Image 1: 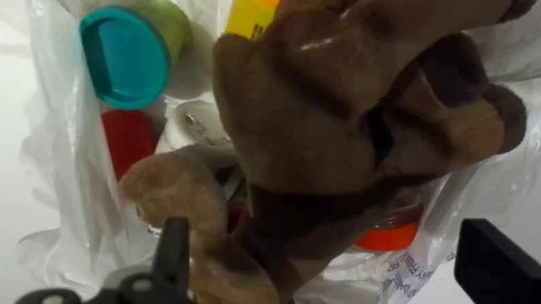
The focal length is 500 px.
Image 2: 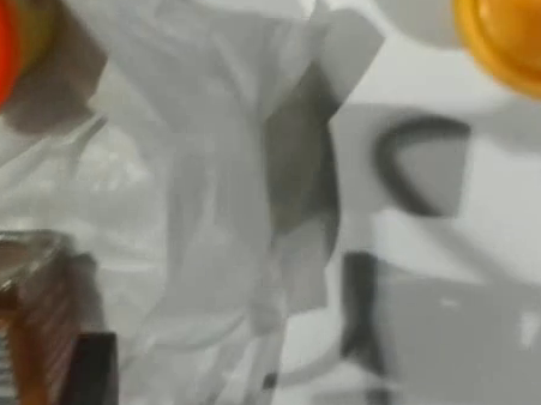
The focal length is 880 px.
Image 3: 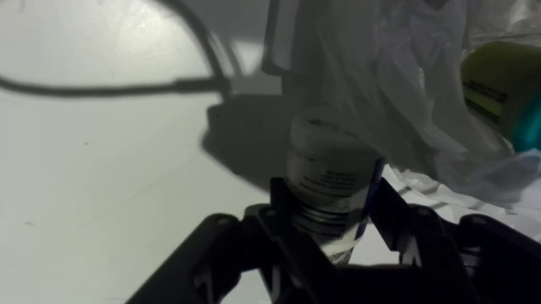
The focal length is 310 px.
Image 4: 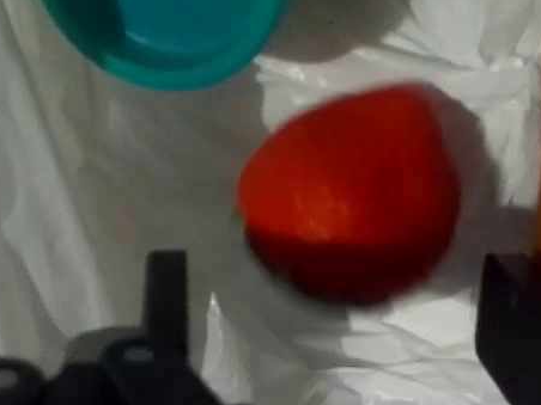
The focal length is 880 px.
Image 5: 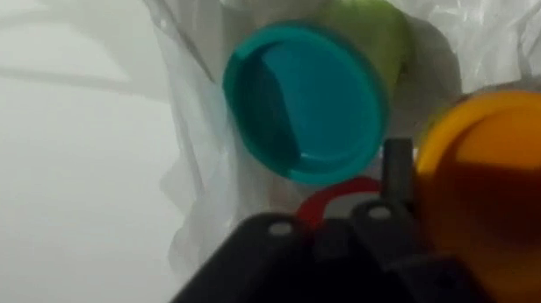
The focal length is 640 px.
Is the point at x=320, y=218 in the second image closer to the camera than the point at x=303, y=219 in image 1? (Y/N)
N
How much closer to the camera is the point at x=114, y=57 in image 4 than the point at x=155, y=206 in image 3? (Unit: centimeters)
2.5 cm
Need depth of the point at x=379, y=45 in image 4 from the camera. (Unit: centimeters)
19.8 cm
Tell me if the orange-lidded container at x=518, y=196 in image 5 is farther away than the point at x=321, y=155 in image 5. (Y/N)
N
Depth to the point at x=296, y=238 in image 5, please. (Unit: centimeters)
11.8 cm
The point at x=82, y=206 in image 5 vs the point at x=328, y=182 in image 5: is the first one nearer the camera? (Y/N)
N
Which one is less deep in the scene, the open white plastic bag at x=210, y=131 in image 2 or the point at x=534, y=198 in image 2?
the open white plastic bag at x=210, y=131 in image 2
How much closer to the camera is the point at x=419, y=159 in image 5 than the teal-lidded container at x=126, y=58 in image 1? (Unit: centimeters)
10.1 cm
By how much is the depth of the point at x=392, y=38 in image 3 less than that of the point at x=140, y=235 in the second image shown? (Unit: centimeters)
16.5 cm
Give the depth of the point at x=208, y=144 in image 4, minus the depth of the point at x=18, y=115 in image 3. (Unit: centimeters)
5.4 cm
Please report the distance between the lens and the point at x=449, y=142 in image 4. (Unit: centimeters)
20.2 cm
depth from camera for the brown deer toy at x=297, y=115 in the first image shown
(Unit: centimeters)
16.1 cm
